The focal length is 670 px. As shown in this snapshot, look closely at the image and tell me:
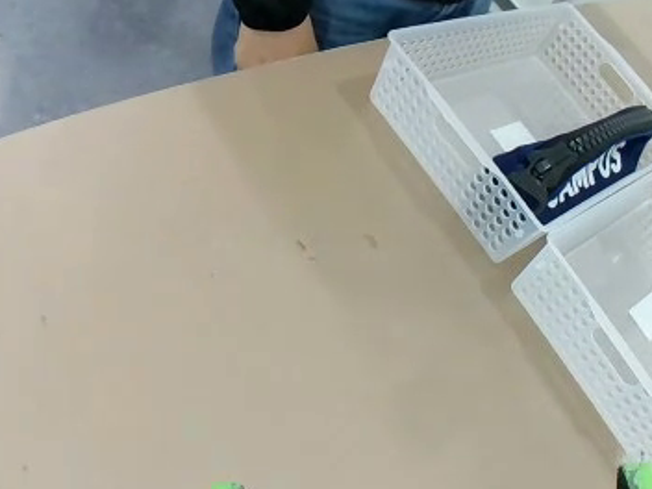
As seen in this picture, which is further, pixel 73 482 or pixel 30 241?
pixel 30 241

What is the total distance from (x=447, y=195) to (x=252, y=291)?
0.197 metres

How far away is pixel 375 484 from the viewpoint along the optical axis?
41.7 centimetres

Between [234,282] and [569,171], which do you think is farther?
[569,171]

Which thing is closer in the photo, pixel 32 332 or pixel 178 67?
pixel 32 332

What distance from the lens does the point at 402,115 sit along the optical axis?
1.849ft

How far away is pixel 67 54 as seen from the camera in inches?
64.39

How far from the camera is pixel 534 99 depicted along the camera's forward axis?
676 mm

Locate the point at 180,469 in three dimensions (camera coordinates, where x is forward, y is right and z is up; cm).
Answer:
(38.1, -8.9, -13.3)

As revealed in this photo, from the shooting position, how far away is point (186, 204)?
0.476m

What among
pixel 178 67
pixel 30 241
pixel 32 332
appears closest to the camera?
pixel 32 332

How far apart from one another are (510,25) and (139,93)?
123.2 cm

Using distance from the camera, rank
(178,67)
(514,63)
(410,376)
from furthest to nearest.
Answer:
(178,67) > (514,63) > (410,376)

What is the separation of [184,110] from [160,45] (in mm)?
1359

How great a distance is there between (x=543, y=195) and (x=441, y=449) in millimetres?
219

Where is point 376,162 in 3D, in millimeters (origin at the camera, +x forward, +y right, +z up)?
(557, 42, 69)

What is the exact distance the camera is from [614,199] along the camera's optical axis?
534 mm

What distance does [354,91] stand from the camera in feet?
1.940

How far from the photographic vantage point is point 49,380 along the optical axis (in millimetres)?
381

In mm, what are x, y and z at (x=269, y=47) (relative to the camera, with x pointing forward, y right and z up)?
(652, -58, 197)

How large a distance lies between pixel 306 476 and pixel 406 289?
0.543 feet

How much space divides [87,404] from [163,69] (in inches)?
58.23

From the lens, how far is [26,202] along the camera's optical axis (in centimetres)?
43.3
